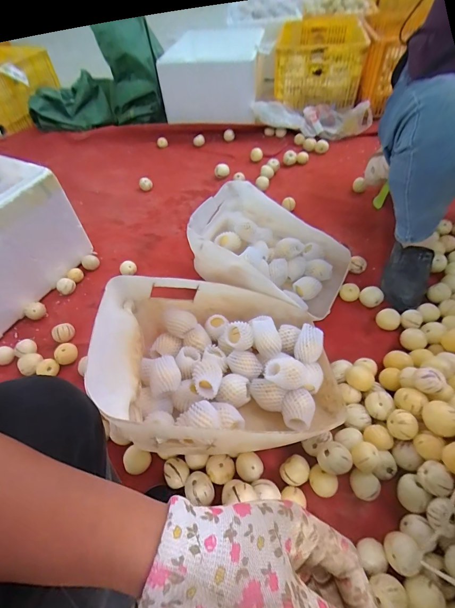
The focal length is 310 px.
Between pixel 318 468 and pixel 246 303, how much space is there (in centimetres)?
36.1

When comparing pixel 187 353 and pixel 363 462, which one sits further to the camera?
pixel 187 353

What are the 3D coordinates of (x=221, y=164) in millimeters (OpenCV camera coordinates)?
(-25, -566, 1244)

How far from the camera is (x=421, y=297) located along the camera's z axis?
787 millimetres

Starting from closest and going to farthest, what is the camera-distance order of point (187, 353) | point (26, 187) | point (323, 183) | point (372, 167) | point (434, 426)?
point (434, 426)
point (187, 353)
point (26, 187)
point (372, 167)
point (323, 183)

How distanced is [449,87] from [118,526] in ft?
2.328

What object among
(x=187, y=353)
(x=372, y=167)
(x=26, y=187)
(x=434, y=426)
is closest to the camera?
(x=434, y=426)

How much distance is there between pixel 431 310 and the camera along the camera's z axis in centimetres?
75.1

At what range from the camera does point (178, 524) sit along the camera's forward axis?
0.169 meters

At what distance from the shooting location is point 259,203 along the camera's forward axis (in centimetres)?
92.1

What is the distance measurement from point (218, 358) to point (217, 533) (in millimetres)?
466

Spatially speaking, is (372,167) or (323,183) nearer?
(372,167)

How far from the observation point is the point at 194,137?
136.2 centimetres

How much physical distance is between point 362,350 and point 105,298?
0.579 meters

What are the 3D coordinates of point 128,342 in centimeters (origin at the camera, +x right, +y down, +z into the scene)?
(-17.7, 6.9, 55.0)

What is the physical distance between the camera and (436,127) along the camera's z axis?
0.483 meters

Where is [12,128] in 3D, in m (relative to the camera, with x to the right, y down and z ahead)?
(-1.365, -1.112, 1.947)

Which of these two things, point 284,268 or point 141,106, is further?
point 141,106

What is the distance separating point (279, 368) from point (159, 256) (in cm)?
65.0

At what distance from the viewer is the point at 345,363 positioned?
0.686 meters

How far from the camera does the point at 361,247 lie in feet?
3.159

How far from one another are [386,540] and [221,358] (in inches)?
15.78

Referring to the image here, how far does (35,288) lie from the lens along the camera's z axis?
2.999 feet
